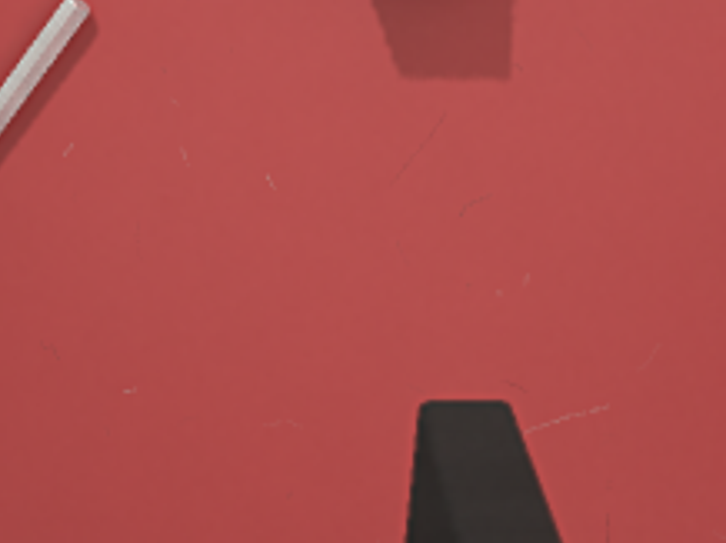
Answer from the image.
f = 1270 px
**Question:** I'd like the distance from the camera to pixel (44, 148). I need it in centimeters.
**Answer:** Roughly 36.0 cm

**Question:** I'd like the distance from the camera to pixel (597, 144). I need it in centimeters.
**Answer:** Roughly 30.6 cm

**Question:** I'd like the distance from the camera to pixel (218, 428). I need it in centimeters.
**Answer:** Roughly 34.4 cm

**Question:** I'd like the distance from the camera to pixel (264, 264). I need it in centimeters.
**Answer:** Roughly 33.7 cm

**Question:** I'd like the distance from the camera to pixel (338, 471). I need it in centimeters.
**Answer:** Roughly 33.3 cm

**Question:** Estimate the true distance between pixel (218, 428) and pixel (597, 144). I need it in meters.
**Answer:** Roughly 0.124 m

